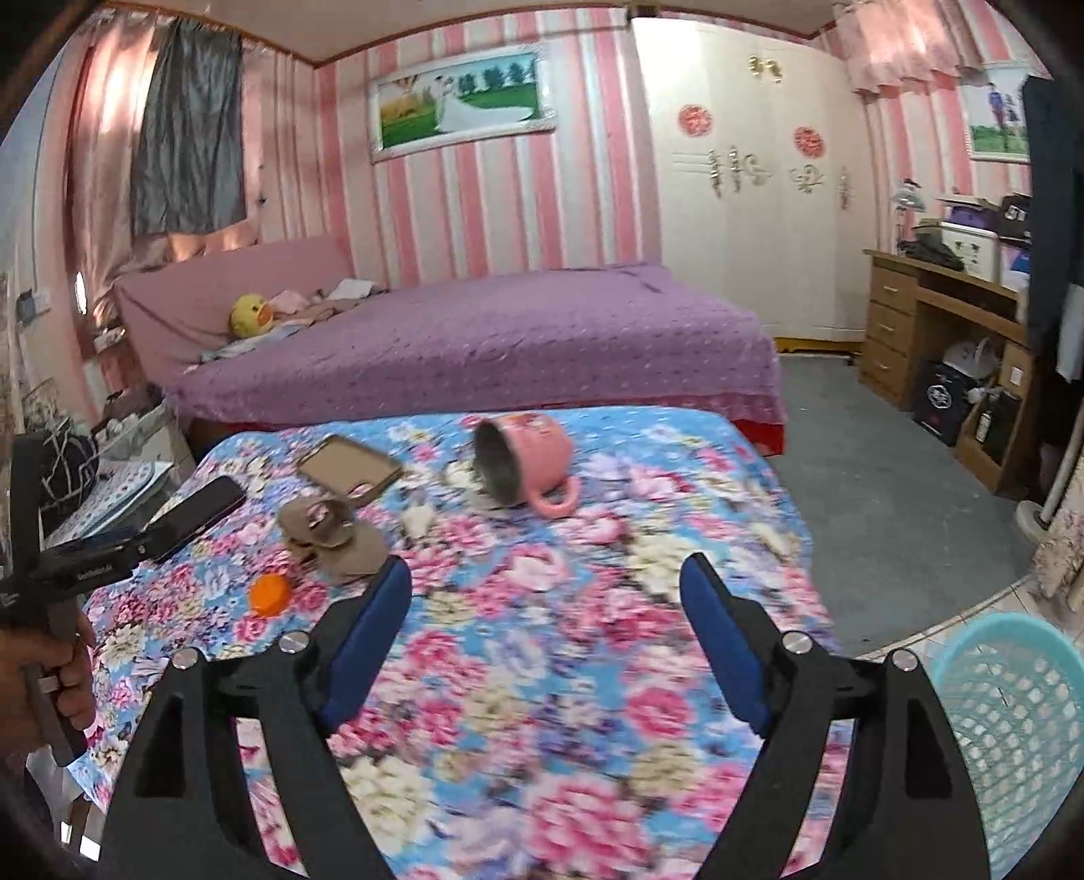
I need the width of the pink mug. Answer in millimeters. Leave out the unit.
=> 87
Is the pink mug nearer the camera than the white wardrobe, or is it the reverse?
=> pink mug
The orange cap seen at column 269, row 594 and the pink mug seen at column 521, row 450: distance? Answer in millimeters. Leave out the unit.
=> 237
